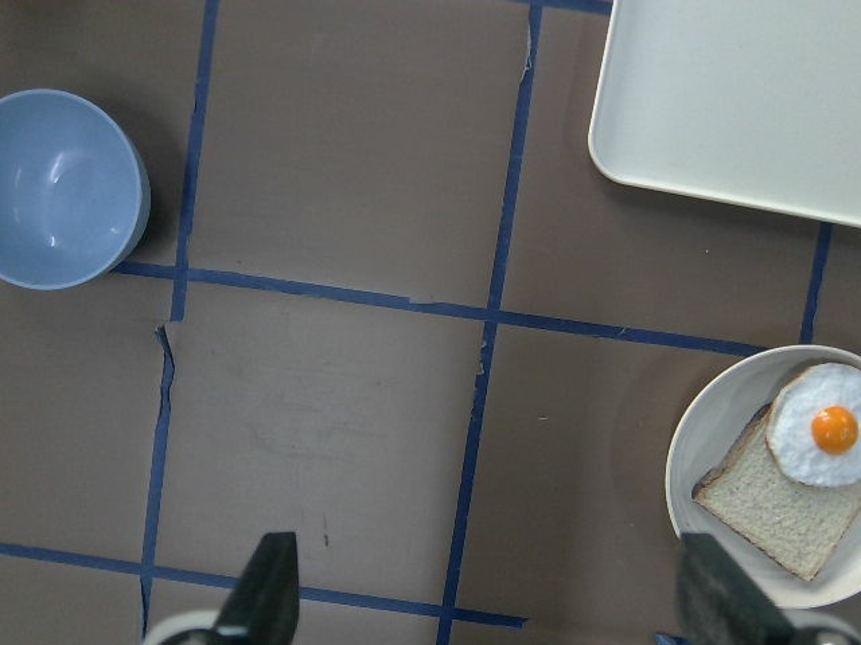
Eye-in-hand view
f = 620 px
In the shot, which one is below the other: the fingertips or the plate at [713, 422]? The fingertips appear below the plate at [713, 422] in the shot.
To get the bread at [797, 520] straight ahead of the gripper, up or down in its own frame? Move the gripper down.
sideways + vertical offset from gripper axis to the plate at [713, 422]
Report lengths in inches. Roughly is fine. Go 8 in to the right and 2 in down.
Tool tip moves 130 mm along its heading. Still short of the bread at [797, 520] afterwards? Yes
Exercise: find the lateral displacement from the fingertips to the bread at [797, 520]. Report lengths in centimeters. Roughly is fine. Should be 26 cm to the right.
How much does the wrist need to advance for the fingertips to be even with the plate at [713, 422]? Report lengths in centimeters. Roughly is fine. 31 cm.
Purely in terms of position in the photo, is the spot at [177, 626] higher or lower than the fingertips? The spot at [177, 626] is lower in the photo.
